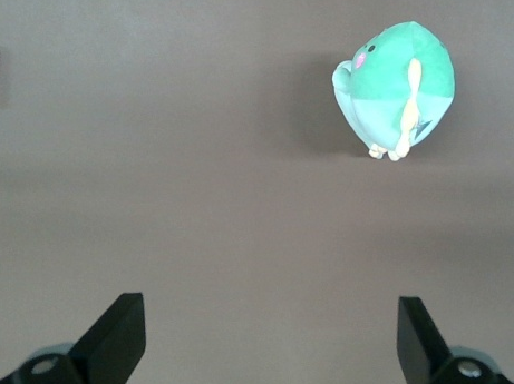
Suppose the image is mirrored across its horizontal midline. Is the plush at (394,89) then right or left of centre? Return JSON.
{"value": "right"}

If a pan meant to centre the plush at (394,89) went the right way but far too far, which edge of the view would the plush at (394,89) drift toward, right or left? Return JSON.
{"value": "left"}

